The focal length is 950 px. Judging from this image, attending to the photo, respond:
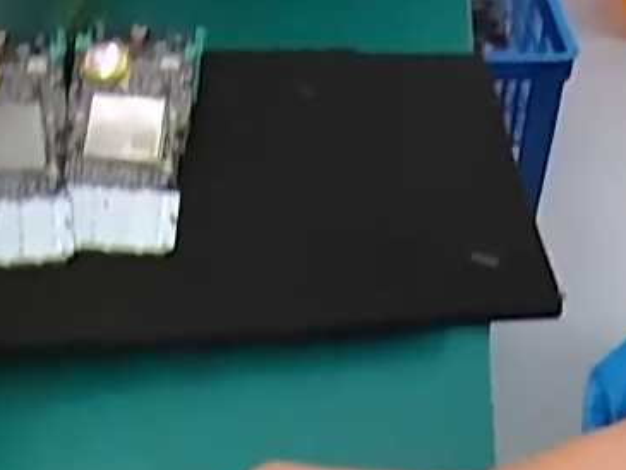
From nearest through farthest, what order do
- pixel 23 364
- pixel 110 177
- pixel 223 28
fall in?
1. pixel 23 364
2. pixel 110 177
3. pixel 223 28

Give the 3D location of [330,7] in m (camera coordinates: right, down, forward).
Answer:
(0.019, -0.249, 1.039)

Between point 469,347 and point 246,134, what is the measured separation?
242 mm

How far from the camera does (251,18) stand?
1076 millimetres

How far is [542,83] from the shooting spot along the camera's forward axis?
1.356 metres

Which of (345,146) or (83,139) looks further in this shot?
(345,146)

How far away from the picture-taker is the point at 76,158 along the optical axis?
19.60 inches

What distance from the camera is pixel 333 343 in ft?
1.515

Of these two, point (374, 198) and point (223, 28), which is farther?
point (223, 28)

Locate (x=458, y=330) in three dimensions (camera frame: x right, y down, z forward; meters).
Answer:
(0.072, 0.047, 0.474)

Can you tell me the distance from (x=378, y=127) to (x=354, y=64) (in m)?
0.047

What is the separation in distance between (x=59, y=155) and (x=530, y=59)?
38.34 inches

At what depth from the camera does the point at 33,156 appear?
491mm

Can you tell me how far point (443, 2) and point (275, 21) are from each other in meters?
0.190

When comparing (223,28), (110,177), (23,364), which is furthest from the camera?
(223,28)

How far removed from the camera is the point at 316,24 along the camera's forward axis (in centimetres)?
108.4

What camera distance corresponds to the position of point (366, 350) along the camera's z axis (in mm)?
463

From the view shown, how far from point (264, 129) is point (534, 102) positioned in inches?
32.50

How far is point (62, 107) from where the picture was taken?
0.508 m

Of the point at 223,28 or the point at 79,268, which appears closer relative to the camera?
the point at 79,268

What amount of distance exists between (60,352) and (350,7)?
27.32 inches

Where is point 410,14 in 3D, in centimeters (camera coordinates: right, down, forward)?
(11.0, -24.8, 107.1)

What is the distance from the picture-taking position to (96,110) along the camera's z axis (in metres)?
0.503
